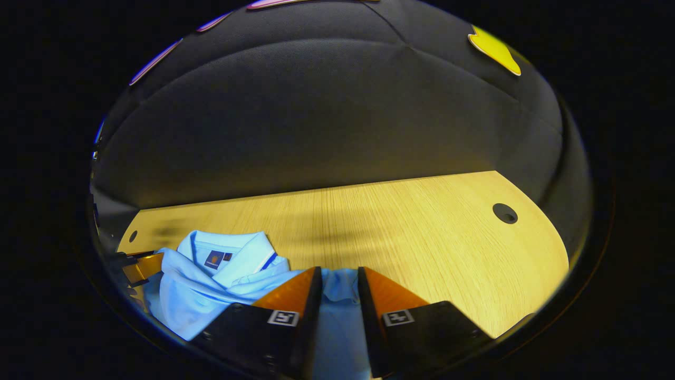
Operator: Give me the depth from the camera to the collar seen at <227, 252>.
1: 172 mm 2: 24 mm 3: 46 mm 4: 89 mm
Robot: 1
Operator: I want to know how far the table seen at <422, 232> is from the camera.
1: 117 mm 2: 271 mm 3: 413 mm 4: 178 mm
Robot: 4
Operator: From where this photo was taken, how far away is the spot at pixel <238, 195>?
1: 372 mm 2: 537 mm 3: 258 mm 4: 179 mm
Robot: 3
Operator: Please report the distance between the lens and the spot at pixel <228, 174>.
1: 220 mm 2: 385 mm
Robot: 1
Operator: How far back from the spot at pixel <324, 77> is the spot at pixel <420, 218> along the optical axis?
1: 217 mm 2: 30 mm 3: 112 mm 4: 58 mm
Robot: 4
